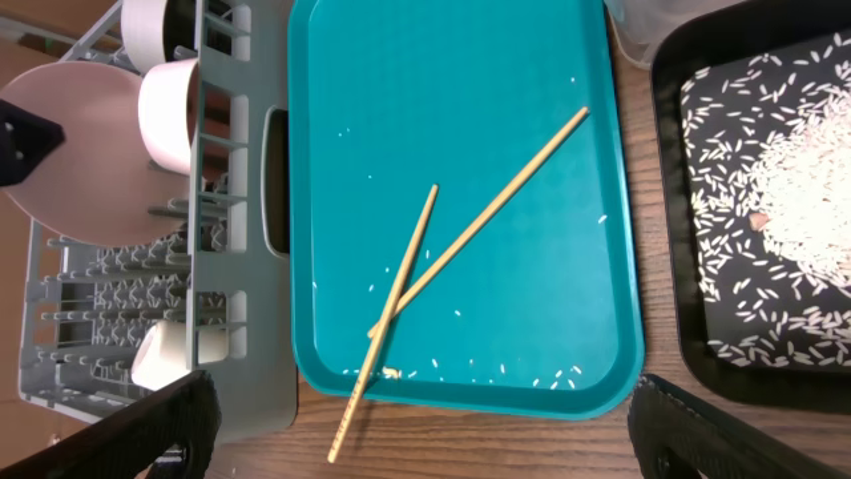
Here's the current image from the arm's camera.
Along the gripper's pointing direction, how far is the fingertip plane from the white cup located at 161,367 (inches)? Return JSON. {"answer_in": 8.2}
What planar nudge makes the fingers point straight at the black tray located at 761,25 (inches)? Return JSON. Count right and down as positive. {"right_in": 6.5, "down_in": -3.1}
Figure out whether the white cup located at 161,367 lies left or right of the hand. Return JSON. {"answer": "left"}
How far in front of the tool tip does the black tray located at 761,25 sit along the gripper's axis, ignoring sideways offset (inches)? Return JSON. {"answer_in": 6.5}
